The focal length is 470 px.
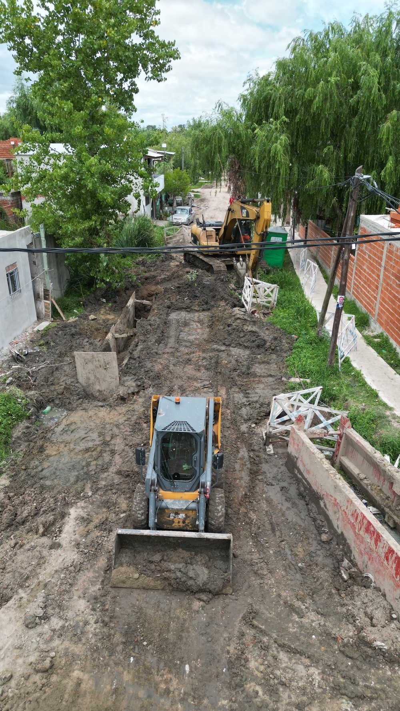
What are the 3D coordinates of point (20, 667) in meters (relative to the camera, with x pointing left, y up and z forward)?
(2.14, -3.72, 5.58)

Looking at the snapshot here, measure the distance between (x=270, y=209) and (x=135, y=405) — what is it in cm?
980

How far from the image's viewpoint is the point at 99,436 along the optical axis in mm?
10117

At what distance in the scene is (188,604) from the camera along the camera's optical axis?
632 centimetres

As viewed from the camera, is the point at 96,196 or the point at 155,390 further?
the point at 96,196

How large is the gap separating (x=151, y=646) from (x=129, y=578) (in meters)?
0.98

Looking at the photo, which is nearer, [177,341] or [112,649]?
[112,649]

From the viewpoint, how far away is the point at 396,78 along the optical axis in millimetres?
18266

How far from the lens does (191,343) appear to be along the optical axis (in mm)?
14703

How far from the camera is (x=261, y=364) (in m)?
13.1

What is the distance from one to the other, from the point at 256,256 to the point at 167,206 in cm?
2641

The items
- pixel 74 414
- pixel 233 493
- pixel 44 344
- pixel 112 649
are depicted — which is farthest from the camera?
pixel 44 344

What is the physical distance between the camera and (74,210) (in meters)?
16.6

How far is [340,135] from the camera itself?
19.5 m

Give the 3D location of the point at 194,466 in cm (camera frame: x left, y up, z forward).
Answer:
(9, -167, 705)

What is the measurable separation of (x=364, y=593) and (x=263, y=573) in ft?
4.55

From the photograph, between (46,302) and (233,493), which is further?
(46,302)

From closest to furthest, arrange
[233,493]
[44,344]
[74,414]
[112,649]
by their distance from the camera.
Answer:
[112,649] < [233,493] < [74,414] < [44,344]

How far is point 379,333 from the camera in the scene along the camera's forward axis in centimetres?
1452

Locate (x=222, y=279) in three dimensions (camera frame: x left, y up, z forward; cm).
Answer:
(-96, 322, 1986)

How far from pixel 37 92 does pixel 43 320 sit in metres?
7.83

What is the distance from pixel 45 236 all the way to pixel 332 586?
15.0m

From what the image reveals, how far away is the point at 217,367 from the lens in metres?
13.1
